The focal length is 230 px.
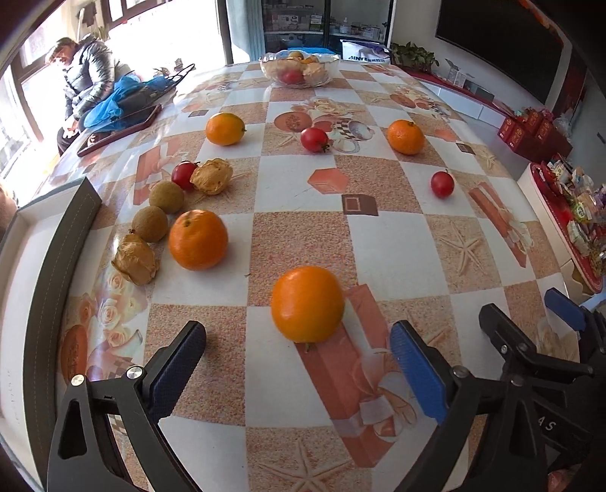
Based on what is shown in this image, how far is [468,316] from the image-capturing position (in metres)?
0.12

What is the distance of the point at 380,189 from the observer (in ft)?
0.55

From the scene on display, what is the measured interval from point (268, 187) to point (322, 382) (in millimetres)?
136

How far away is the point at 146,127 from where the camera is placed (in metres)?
0.24

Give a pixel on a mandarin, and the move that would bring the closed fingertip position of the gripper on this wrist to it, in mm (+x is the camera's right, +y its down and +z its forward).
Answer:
(405, 137), offset (100, -147, 47)

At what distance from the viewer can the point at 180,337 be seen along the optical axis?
91 millimetres

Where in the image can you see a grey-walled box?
(56,265)

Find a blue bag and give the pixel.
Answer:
[125,98]

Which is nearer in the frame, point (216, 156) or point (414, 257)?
point (414, 257)

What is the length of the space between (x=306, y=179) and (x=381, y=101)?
0.22m

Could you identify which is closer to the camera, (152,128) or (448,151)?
(448,151)

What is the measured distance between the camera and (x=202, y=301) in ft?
0.41

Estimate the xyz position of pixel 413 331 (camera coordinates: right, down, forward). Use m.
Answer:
(0.053, 0.034, 0.094)

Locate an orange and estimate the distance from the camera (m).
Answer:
[307, 302], 0.096 m

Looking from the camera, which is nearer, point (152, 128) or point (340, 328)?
point (340, 328)

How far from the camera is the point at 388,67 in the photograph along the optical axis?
381 mm

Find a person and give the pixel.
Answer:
(87,75)

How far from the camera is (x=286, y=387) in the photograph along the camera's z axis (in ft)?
0.34

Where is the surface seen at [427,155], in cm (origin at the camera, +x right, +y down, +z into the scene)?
(13.6, -10.8, 19.9)

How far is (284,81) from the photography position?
0.860 ft

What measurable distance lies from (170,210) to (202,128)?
0.444 feet

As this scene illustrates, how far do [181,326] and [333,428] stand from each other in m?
0.10
